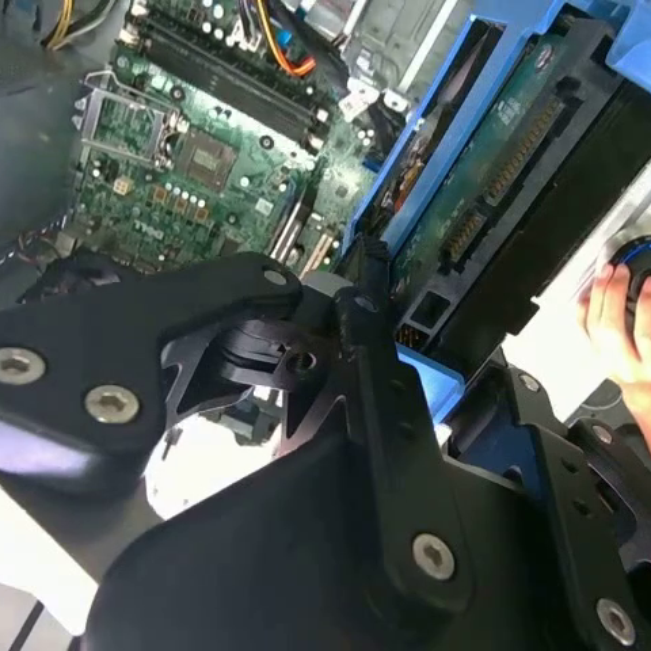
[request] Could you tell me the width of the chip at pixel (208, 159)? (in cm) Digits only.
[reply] 4.1
